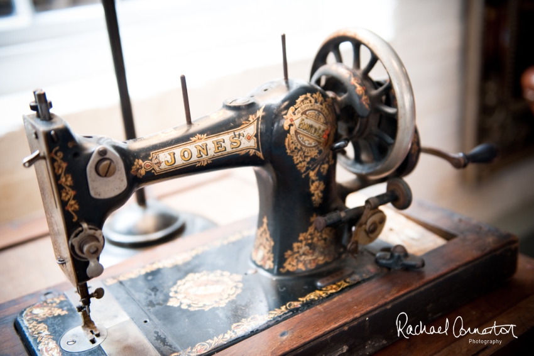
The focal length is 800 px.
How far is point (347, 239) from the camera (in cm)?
73.1
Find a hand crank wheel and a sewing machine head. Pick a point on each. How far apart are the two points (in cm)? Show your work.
Hand crank wheel: pixel (369, 102), depth ~ 68.3 cm
Sewing machine head: pixel (261, 142), depth ~ 67.2 cm
Difference across the image ~ 9.8 cm
Depth difference = 68.3 - 67.2 = 1.1 cm
Distance = sqrt(difference across the image**2 + depth difference**2) = sqrt(9.8**2 + 1.1**2) = 9.9 cm
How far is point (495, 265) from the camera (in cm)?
73.9
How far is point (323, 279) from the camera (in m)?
0.711
